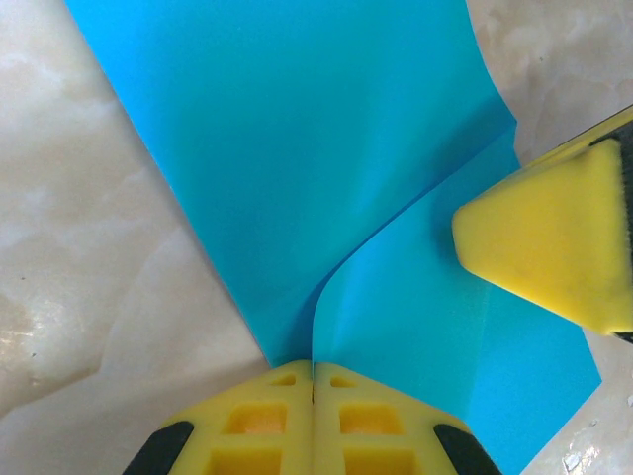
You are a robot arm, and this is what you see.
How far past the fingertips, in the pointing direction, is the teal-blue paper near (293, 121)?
1.0 in.
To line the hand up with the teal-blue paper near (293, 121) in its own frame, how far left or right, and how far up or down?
Left 0.2 in, up 2.2 in.
